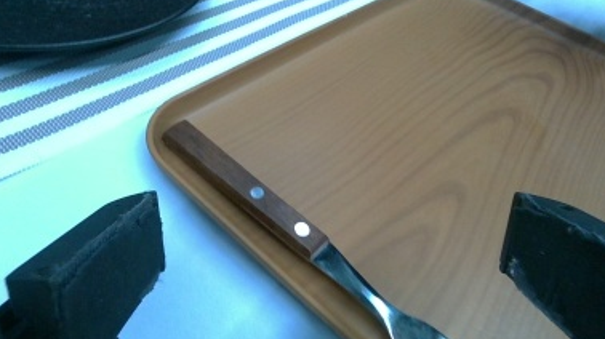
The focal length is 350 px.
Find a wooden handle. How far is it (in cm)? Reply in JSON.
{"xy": [186, 141], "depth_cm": 17.6}
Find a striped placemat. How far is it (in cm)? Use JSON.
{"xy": [45, 99], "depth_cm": 19.2}
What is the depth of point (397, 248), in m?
0.166
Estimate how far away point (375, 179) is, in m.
0.190
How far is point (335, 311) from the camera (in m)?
0.143
